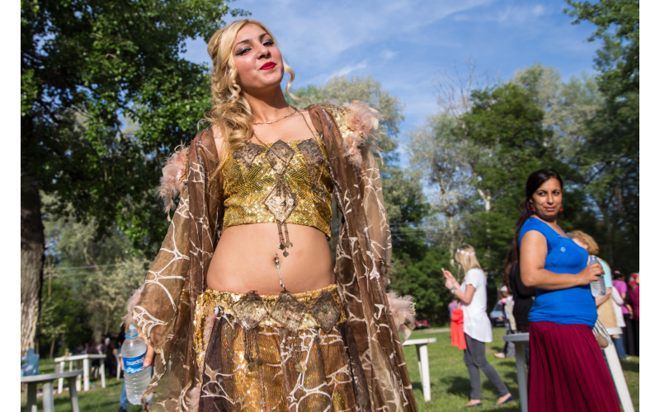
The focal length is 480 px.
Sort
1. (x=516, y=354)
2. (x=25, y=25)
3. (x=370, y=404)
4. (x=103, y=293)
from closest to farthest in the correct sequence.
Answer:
(x=370, y=404) < (x=516, y=354) < (x=25, y=25) < (x=103, y=293)

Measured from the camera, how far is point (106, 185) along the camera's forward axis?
37.0 ft

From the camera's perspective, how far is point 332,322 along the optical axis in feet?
6.32

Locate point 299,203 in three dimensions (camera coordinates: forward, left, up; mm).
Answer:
(2076, 130, 9)

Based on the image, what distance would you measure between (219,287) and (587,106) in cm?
3476

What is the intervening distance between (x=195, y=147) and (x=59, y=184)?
431 inches

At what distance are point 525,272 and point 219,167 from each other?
2.19m

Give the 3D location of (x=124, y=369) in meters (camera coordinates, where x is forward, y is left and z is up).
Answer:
(1.93, 0.83, -0.66)

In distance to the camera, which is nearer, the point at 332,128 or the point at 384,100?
the point at 332,128

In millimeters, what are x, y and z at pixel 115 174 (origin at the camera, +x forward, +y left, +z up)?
(11266, 5022, 745)

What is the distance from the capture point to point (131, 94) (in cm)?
1042

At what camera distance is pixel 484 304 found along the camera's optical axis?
647cm

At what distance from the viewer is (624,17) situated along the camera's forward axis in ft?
50.4

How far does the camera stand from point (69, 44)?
9.96 m

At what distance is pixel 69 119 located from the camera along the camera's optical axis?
12.6 meters

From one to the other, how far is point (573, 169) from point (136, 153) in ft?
81.8

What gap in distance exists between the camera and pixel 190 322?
205 cm

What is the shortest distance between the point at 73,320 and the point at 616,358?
135ft

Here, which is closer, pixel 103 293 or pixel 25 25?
pixel 25 25

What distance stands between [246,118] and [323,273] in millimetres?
868

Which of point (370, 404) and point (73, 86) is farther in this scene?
point (73, 86)

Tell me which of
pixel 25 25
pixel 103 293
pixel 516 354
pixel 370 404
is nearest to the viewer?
pixel 370 404

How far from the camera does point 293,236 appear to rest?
202cm
